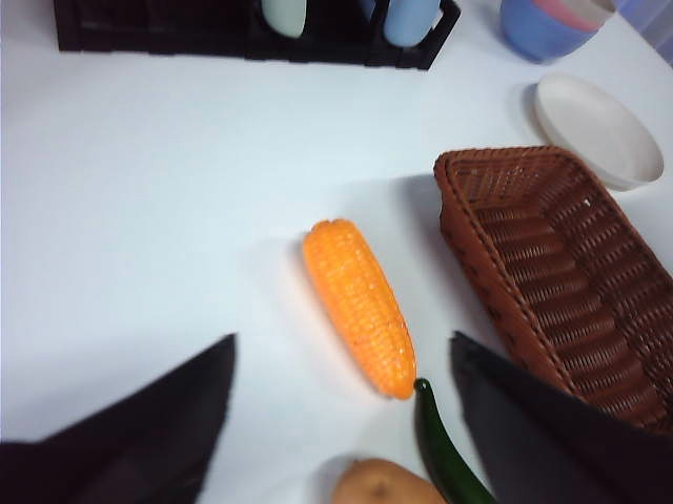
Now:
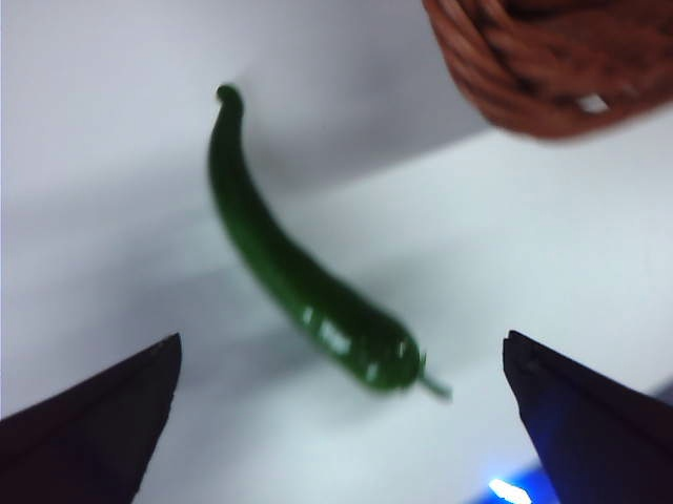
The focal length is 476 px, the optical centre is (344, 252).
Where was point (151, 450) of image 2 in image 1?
on the gripper
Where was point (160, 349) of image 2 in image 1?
on the gripper
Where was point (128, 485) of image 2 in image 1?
on the gripper
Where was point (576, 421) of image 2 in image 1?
on the gripper
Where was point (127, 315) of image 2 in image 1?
out of view
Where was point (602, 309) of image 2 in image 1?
out of view
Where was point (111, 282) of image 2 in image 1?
out of view
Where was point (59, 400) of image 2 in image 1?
on the gripper
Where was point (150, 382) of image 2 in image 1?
on the gripper
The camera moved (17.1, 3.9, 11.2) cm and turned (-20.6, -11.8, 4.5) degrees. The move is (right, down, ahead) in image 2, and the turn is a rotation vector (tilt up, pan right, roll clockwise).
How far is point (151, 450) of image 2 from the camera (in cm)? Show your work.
In image 1: it moves with the camera, so can't triangulate
Depth by eye ≈ 6.8 cm
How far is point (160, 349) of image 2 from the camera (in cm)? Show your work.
In image 1: it moves with the camera, so can't triangulate
Depth by eye ≈ 9.8 cm
